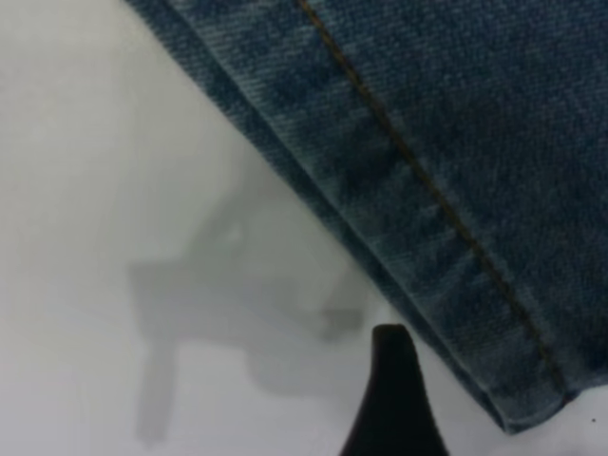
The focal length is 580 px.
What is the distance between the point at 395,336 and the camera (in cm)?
11.7

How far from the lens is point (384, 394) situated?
0.096 m

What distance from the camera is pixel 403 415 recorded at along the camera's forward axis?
3.56 inches

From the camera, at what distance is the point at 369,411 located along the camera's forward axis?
0.092 meters

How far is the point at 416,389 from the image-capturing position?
98mm
